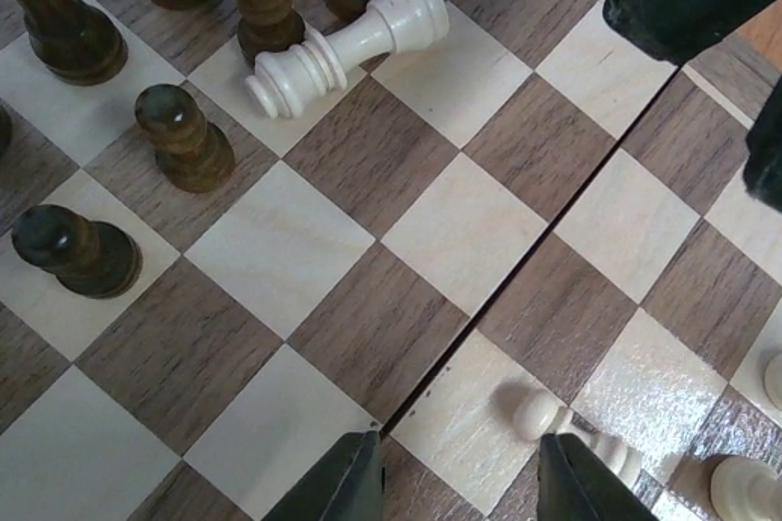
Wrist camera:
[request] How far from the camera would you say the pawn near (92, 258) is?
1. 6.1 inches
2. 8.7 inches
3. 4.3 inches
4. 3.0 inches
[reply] 3
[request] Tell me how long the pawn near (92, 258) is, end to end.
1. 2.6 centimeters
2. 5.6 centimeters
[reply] 1
